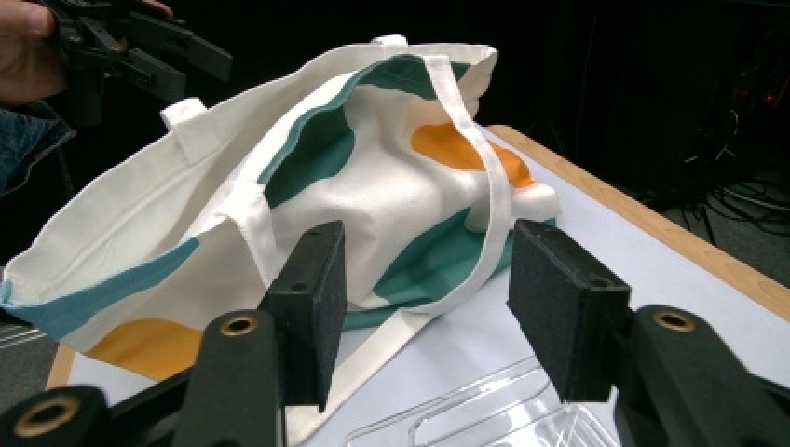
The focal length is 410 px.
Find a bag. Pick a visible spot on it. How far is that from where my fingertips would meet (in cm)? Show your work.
Where the fingertips would meet: at (426, 247), depth ~ 11.2 cm
Bag: at (349, 144), depth ~ 29.6 cm
Forward = object depth - fingertip depth = 29.6 - 11.2 = 18.4 cm
Right of the fingertips ~ -4.2 cm
Down from the fingertips ~ -6.4 cm
Distance = sqrt(forward**2 + right**2 + down**2) = sqrt(18.4**2 + (-4.2)**2 + (-6.4)**2) = 19.9 cm
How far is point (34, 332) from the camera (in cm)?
121.6
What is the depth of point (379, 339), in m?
0.309
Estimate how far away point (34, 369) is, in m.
1.112
